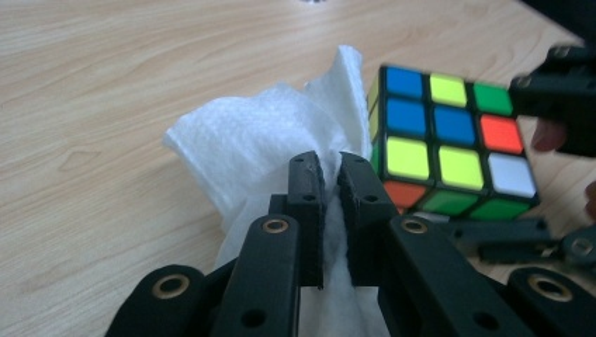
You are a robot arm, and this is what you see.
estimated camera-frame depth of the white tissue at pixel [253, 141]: 11.4 centimetres
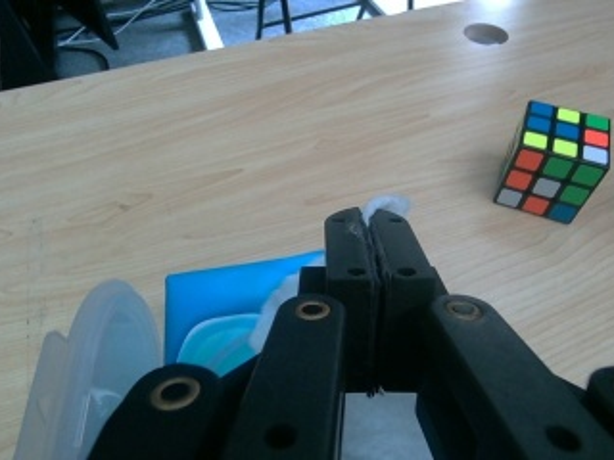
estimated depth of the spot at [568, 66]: 42.0 centimetres
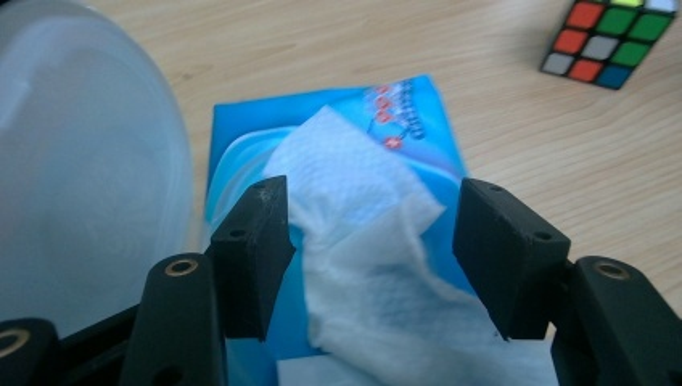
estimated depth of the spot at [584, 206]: 20.2 centimetres
